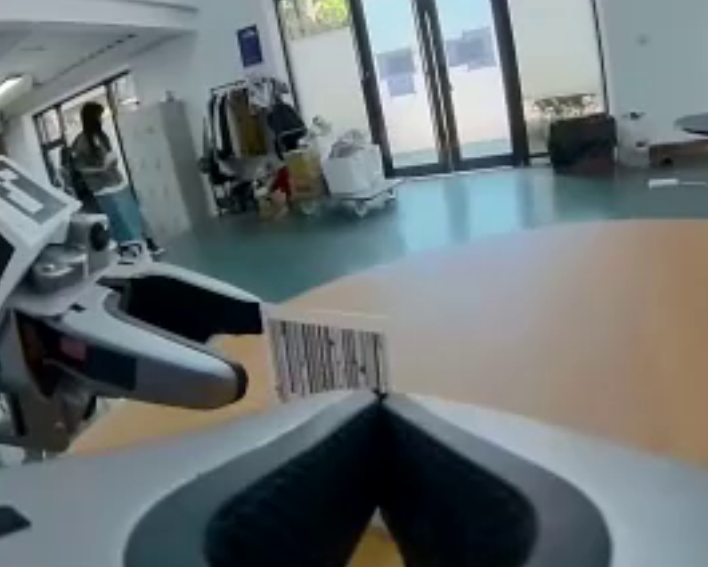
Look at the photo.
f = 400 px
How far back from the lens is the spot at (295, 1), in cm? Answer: 370.9 cm
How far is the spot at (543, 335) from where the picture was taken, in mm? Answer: 363 mm
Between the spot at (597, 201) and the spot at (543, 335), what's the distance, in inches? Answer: 107.8 in
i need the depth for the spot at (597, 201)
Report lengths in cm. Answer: 253.4 cm
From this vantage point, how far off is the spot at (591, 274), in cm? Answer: 42.4 cm
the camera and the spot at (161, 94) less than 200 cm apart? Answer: no
